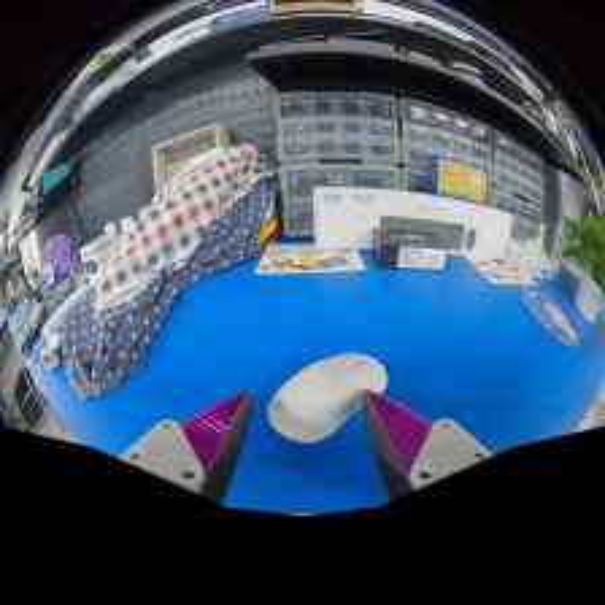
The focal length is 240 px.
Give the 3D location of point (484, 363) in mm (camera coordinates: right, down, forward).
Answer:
(226, 77, 219)

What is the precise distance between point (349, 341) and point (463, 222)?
1.379 feet

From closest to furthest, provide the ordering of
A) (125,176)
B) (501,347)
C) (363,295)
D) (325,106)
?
(501,347)
(363,295)
(325,106)
(125,176)

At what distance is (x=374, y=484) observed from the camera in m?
0.14

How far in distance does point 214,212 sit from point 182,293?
0.553ft

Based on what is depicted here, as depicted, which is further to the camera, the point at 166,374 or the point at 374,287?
the point at 374,287

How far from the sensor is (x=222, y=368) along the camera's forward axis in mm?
250

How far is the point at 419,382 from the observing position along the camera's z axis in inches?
8.57

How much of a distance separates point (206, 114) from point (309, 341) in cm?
75.7

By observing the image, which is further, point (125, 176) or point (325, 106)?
point (125, 176)

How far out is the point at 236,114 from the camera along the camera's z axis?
1.723 feet

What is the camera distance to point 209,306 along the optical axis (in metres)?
0.36

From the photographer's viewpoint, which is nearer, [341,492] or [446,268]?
[341,492]

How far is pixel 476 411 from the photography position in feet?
0.56

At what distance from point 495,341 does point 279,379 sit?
0.30 meters

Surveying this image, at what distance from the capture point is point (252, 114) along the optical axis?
52.5cm

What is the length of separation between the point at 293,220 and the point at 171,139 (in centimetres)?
56.4

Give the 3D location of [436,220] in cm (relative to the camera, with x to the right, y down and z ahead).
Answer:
(29.6, -18.1, 44.2)

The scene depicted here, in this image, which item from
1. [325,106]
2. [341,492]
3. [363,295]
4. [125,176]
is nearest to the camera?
[341,492]

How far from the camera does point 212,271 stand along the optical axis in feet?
1.44

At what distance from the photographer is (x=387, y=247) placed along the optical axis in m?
0.41

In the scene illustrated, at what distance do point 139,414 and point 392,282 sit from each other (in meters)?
0.42

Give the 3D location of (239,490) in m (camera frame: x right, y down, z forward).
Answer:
(-0.051, 0.150, 0.136)
